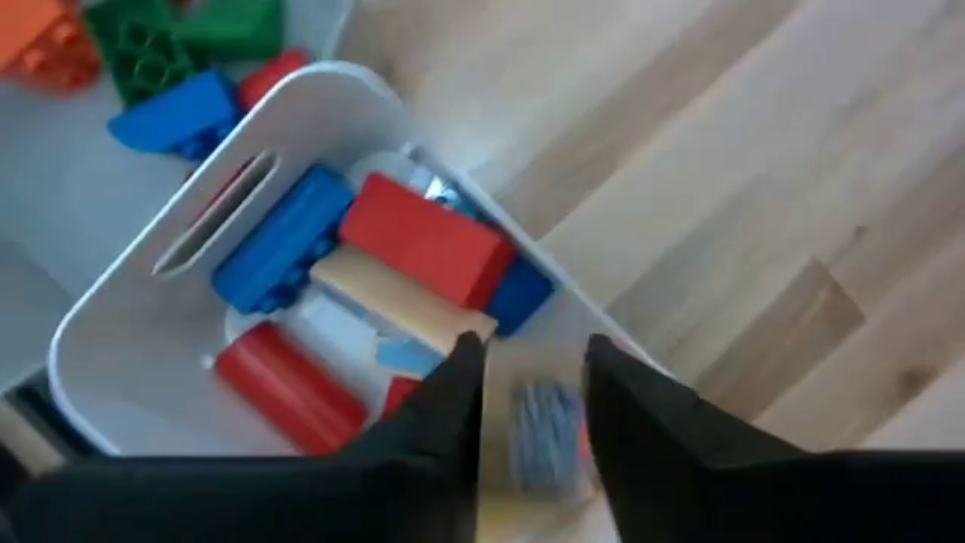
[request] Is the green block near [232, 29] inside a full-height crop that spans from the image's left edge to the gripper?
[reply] Yes.
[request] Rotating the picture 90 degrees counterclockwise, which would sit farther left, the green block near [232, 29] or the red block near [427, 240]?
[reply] The green block.
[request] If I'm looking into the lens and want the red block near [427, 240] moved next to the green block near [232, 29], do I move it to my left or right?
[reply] Right.
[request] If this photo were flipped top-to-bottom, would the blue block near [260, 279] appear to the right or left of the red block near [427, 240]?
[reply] Left.
